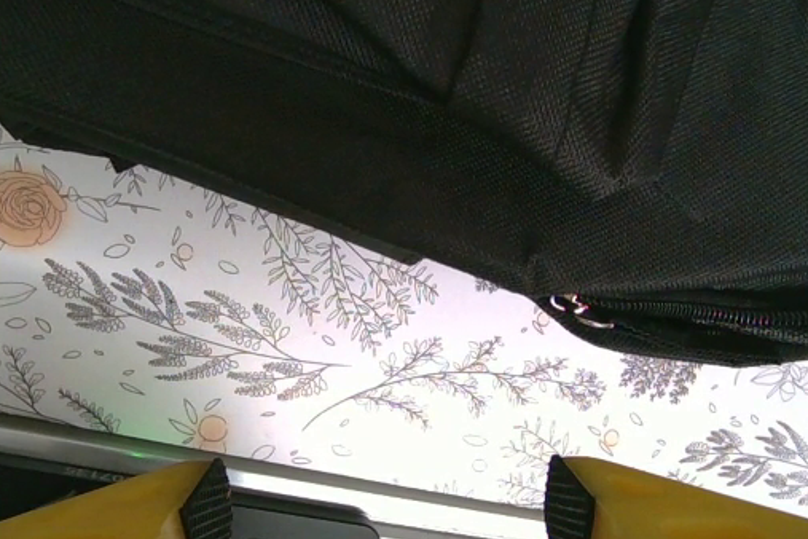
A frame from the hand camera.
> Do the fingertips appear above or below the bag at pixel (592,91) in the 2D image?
Below
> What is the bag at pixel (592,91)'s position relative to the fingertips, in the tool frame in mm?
Right: 42mm, up: 47mm, forward: 60mm
